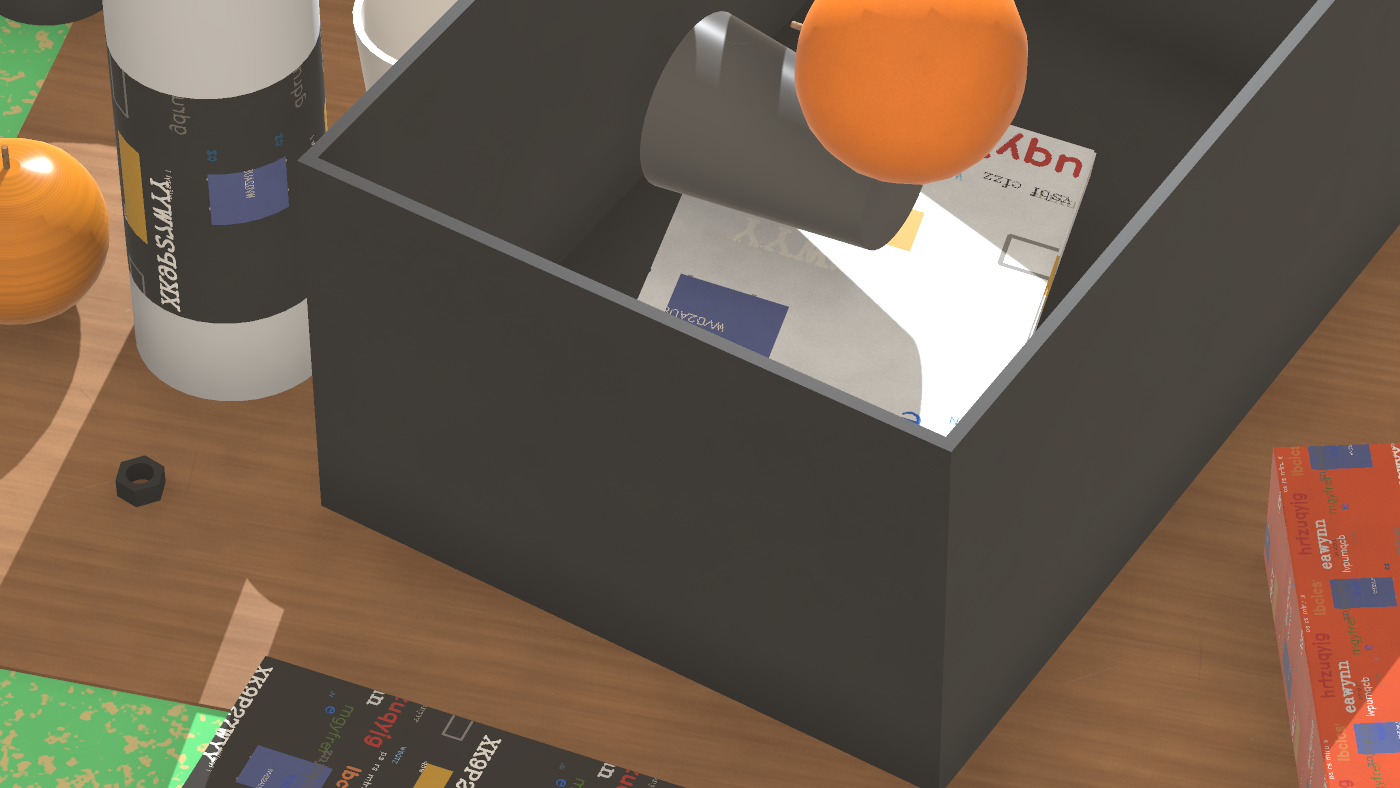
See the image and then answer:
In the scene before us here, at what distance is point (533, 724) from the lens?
2107 millimetres

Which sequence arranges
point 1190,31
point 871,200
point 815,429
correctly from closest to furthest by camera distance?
1. point 815,429
2. point 871,200
3. point 1190,31

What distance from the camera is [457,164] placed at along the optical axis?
2.16 m

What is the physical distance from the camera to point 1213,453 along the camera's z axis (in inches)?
86.52

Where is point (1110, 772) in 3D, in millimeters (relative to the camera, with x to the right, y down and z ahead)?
(142, 131, 2091)

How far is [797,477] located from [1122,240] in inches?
5.37

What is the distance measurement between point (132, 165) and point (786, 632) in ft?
0.97

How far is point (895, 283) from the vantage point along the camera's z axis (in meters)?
2.19

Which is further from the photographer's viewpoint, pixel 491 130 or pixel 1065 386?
pixel 491 130

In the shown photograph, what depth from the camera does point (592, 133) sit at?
224.7 centimetres

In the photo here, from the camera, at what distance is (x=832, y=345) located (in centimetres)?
216.7

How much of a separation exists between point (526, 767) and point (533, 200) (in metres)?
0.25

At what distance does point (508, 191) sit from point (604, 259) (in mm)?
76

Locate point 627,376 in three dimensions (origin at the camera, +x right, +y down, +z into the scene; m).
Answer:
(-0.024, -0.006, 2.034)

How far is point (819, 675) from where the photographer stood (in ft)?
6.82

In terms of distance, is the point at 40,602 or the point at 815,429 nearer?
the point at 815,429

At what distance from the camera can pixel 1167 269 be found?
207.6 centimetres
